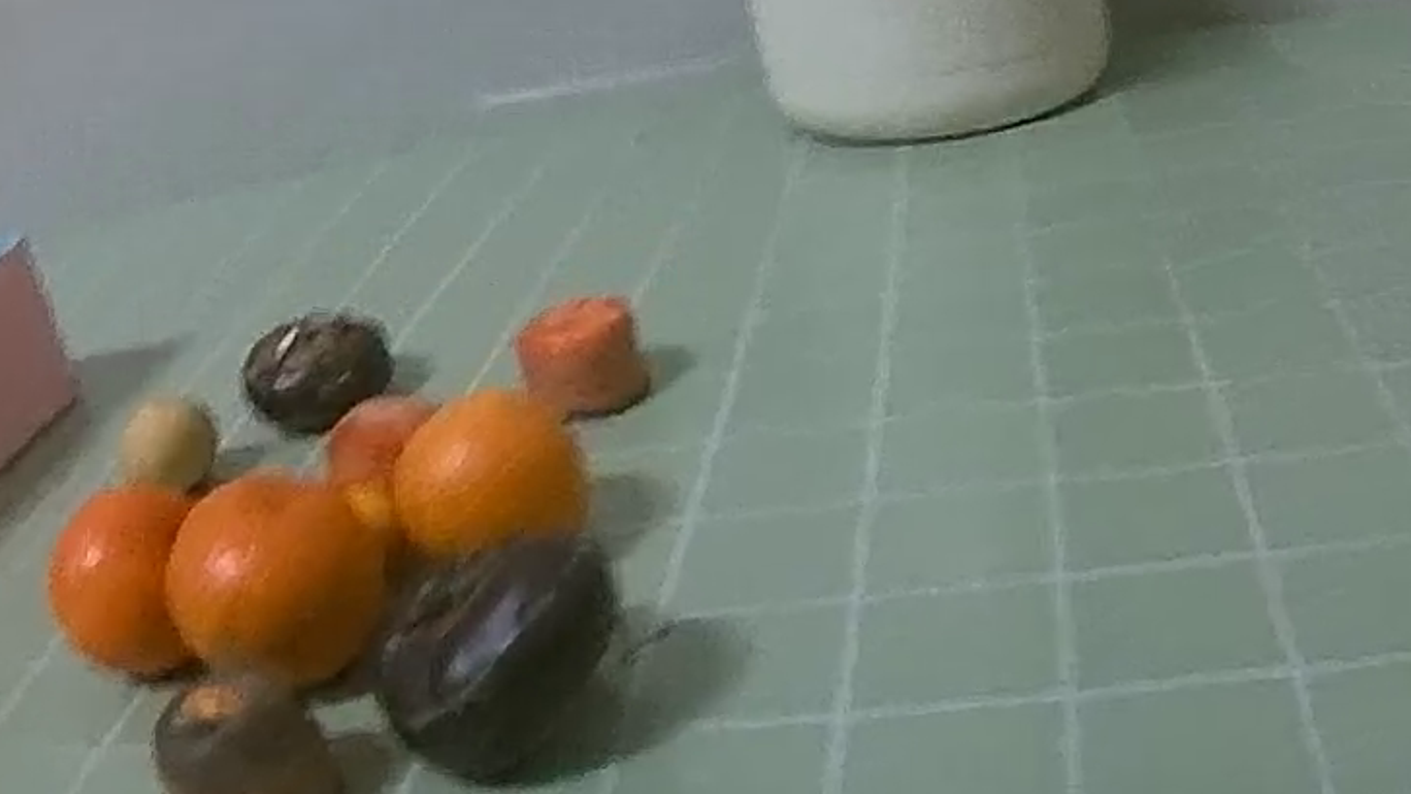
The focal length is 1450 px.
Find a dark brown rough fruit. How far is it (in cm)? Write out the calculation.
Location: (497, 639)
Opposite edges: (418, 754), (564, 536)
Size in pixels = √((564 - 418)² + (754 - 536)²) = 262 px
Real size ≈ 4.2 cm
Depth = focal length × real size / size in pixels = 1450 × 4.2 / 262 = 23.2 cm
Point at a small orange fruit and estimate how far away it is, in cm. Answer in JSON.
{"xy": [109, 560], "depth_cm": 27.4}
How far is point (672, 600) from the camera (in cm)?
27.5
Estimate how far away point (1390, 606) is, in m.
0.222
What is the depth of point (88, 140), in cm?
69.2
